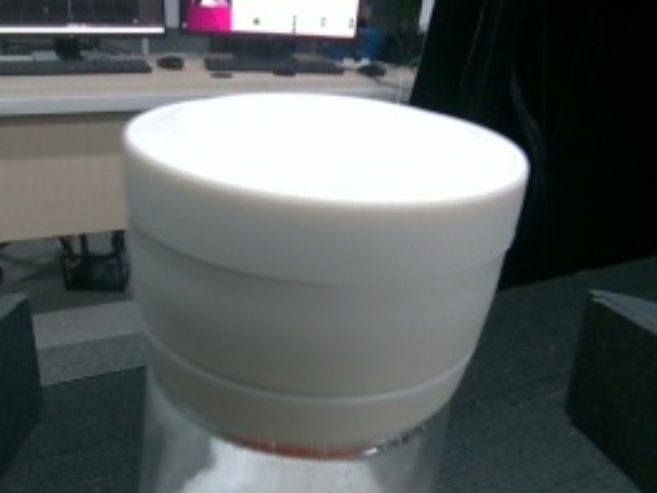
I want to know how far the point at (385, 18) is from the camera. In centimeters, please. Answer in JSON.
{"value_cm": 200}

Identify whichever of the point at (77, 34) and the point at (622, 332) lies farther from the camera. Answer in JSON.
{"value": "point at (77, 34)"}

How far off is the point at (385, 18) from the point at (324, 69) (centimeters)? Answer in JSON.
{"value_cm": 36}

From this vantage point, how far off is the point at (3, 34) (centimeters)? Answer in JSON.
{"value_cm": 156}

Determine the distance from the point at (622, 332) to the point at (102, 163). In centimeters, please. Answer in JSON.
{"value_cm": 150}

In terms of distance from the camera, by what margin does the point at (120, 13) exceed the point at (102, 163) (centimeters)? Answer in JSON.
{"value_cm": 26}

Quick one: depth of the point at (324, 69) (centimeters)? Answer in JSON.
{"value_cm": 181}

